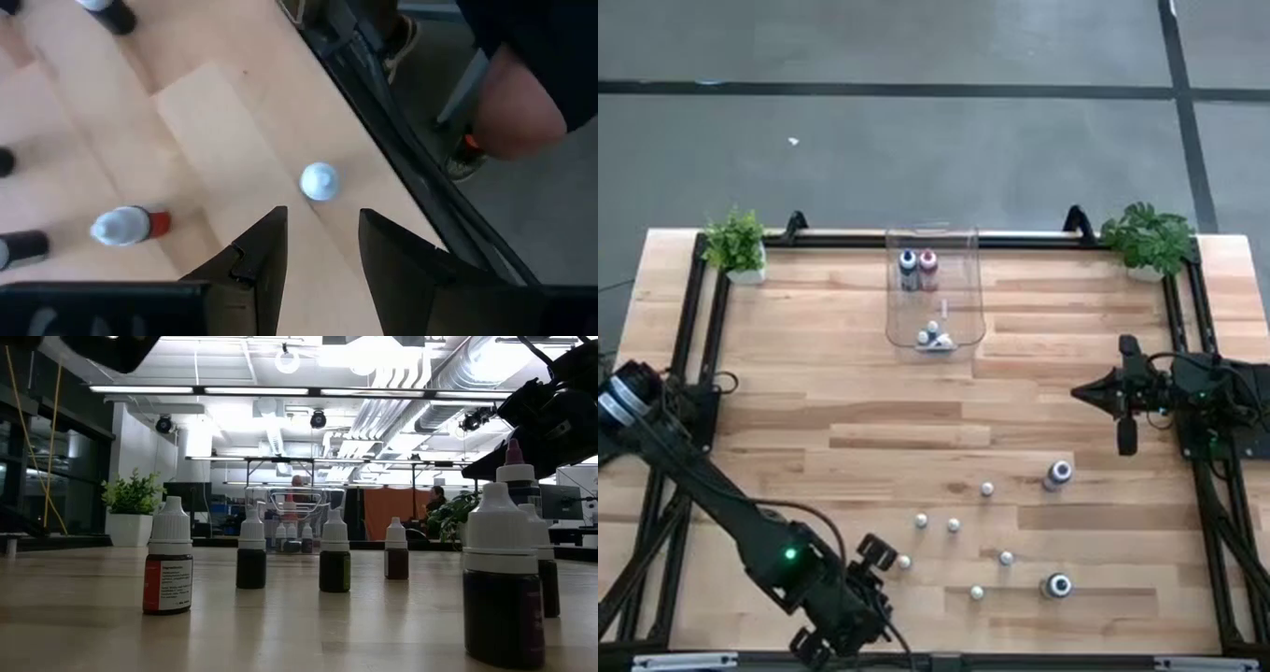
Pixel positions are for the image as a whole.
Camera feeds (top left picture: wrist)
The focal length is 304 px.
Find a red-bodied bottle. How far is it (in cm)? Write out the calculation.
Location: (126, 225)
Opposite edges: (129, 206), (132, 245)
Size in the image = √((132 − 129)² + (245 − 206)²) = 39 px
Real size ≈ 1.7 cm
Distance from the camera = focal length × real size / size in the image = 304 × 1.7 / 39 = 13.3 cm
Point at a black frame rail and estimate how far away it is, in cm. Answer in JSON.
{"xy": [392, 149], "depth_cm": 17.2}
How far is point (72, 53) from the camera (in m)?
0.18
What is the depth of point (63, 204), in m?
0.17
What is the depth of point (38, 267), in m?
0.17
